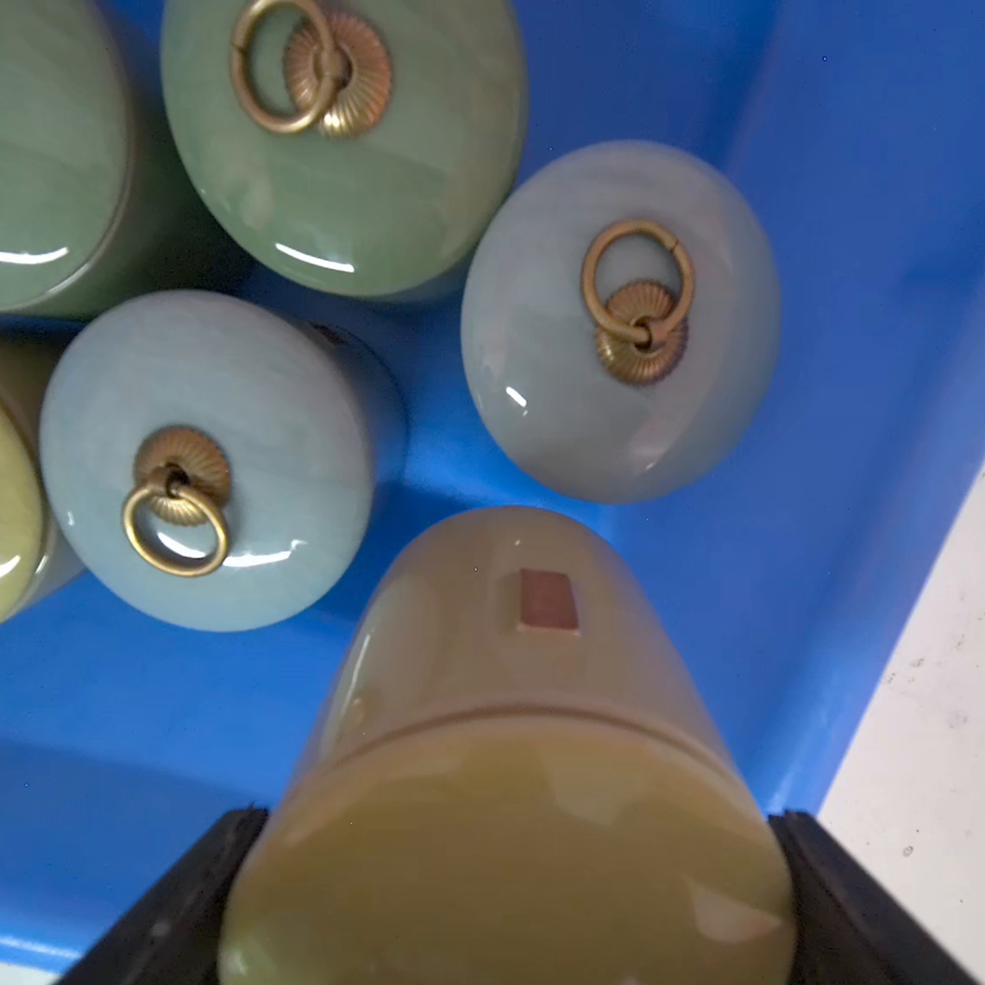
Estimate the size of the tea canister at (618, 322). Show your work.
Real size ≈ 7.6 cm
Edges: (462, 322), (779, 322)
Size in the image = 779 - 462 = 317 px
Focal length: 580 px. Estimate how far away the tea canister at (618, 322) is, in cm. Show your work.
Distance from the camera = focal length × real size / size in the image = 580 × 7.6 / 317 = 13.9 cm
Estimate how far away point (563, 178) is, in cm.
12.5
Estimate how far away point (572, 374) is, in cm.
13.7
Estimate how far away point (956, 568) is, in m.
0.263
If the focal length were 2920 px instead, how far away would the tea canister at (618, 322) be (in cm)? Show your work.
Distance from the camera = focal length × real size / size in the image = 2920 × 7.6 / 317 = 70.0 cm
